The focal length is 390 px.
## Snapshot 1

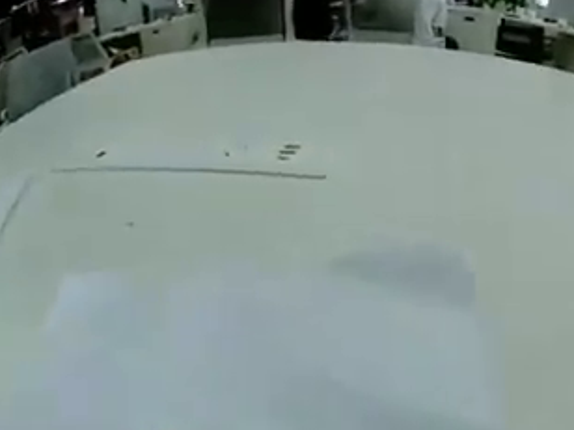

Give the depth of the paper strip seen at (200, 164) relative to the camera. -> Approximately 30.8 centimetres.
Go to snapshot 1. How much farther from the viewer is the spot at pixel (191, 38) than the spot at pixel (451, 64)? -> Looks like 277.2 centimetres.
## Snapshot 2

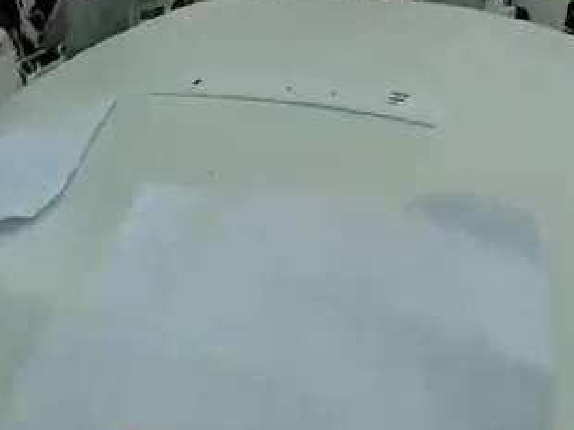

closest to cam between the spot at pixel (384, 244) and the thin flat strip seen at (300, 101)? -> Going with the spot at pixel (384, 244).
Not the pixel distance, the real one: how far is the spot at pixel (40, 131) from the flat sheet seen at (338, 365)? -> About 42.8 centimetres apart.
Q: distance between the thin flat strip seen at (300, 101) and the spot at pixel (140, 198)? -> 15.0 centimetres or so.
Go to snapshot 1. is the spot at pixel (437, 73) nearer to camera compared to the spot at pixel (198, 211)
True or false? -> false
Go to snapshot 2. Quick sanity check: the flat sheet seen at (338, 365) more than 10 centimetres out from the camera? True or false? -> true
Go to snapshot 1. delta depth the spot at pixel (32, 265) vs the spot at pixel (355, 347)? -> The gap is 8.1 centimetres.
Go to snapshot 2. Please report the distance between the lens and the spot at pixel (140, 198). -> That's 23.3 centimetres.
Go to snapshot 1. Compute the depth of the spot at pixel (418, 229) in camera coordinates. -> 20.6 centimetres from the camera.
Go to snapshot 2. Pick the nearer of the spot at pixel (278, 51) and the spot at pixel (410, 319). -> It looks like the spot at pixel (410, 319) is nearer.
